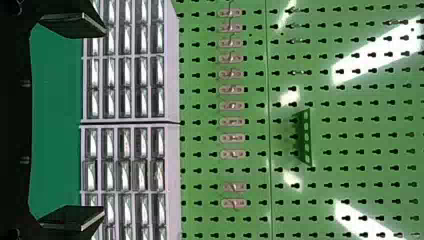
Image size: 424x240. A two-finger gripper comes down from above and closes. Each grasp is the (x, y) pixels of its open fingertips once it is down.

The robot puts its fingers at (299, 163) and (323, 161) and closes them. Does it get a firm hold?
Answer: No

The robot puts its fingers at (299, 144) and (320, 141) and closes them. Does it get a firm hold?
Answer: Yes

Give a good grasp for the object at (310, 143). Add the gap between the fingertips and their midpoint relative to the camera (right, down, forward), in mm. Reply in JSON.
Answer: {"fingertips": [[297, 132], [321, 137]], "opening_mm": 68, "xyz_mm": [273, 36, 614]}

